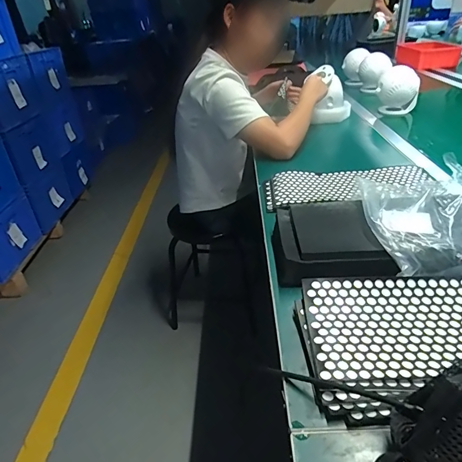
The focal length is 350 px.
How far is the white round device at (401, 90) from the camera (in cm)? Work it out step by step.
Opposite edges: (398, 64), (398, 115)
Physical size ~ 15.9 cm
Apparent size = 115 - 64 = 51 px
Depth = focal length * physical size / apparent size = 350 * 15.9 / 51 = 109.1 cm
